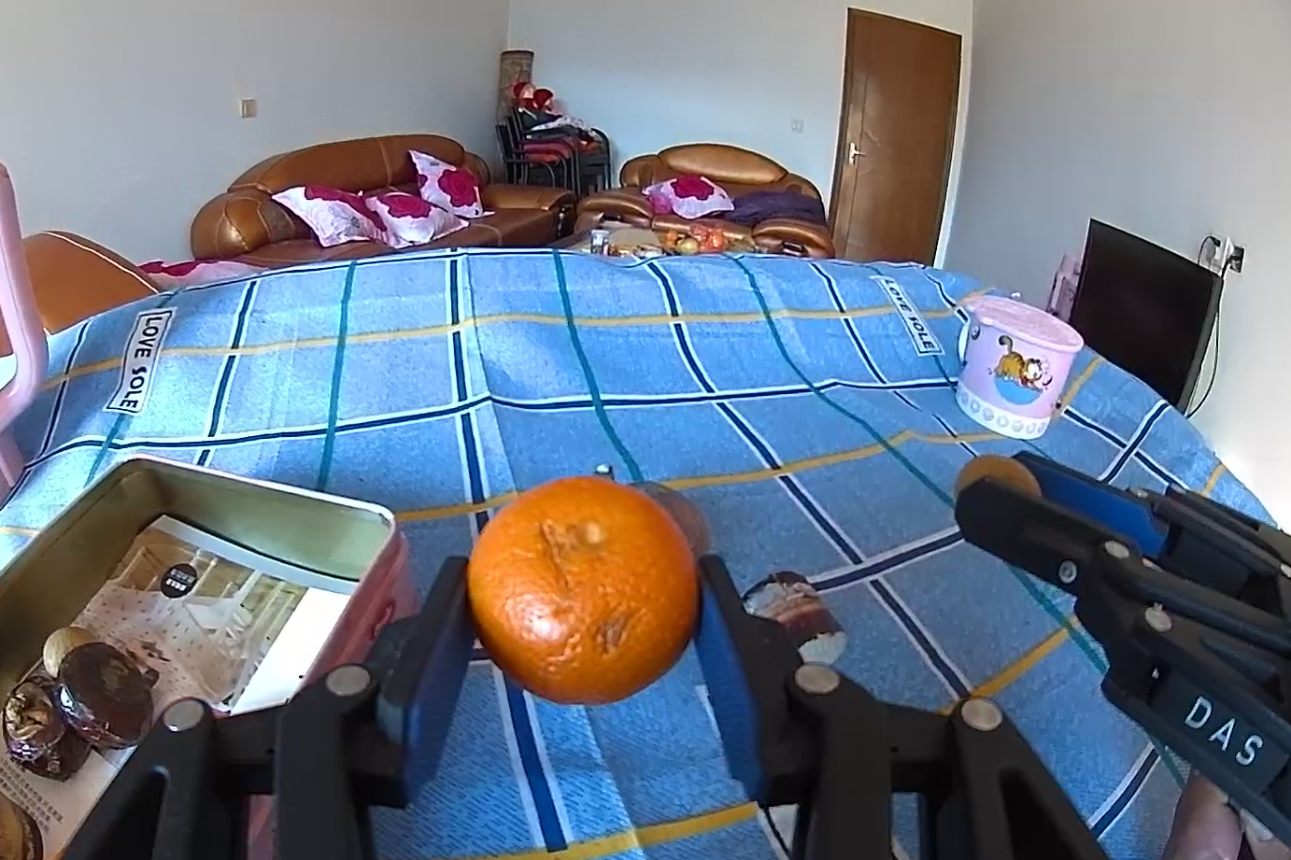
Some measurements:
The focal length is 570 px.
The big orange near [580, 572] lies at a distance from the blue checked cloth near [435, 383] of about 25.3cm.
Width-wise, the big orange comes in at 4.2cm.
In terms of distance to the camera, between the big orange and the blue checked cloth the larger belongs to the blue checked cloth.
